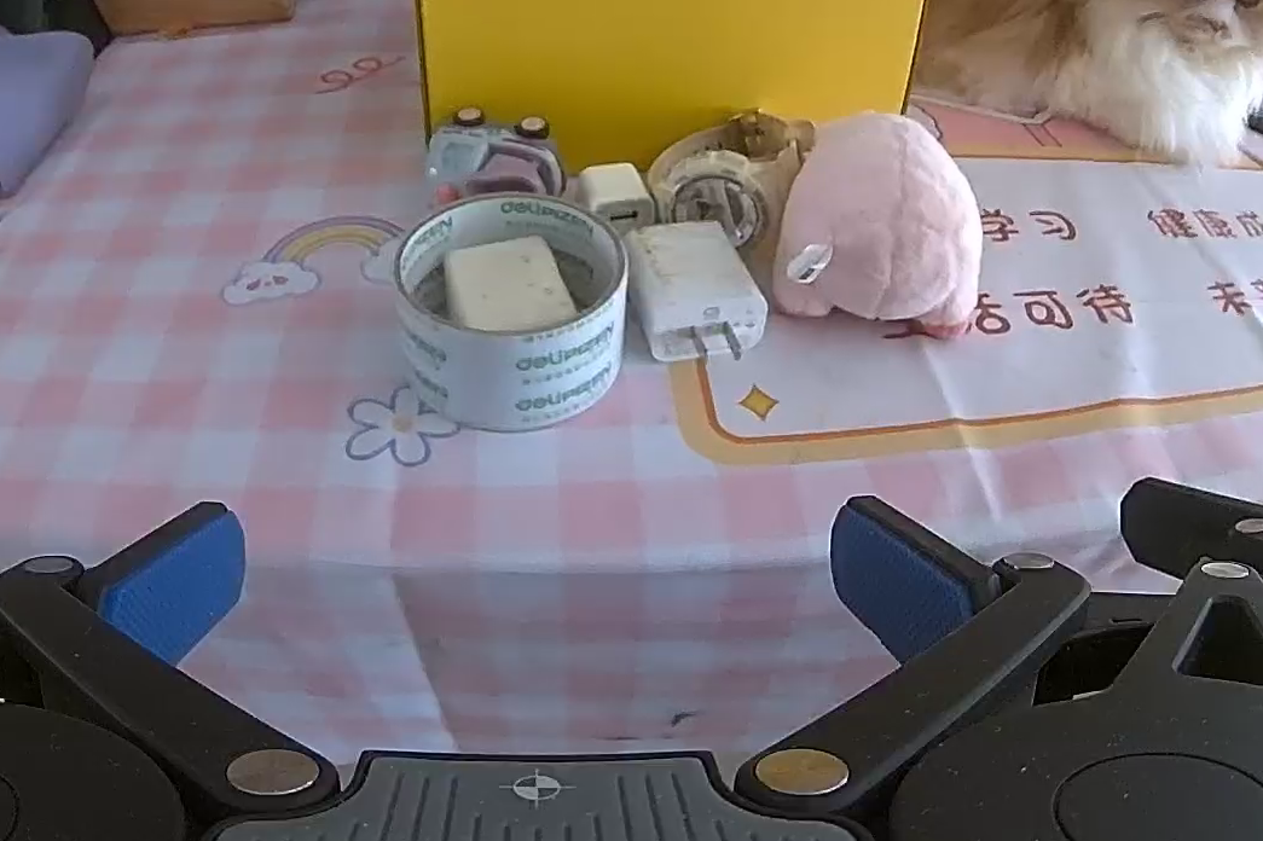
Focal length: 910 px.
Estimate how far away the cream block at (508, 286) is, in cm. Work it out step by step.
Real size ≈ 4.1 cm
Edges: (446, 297), (561, 278)
Size in the image = √((561 - 446)² + (297 - 278)²) = 117 px
Depth = focal length × real size / size in the image = 910 × 4.1 / 117 = 31.9 cm
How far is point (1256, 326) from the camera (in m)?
0.340
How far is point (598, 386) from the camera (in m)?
0.313
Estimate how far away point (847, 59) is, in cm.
40.5
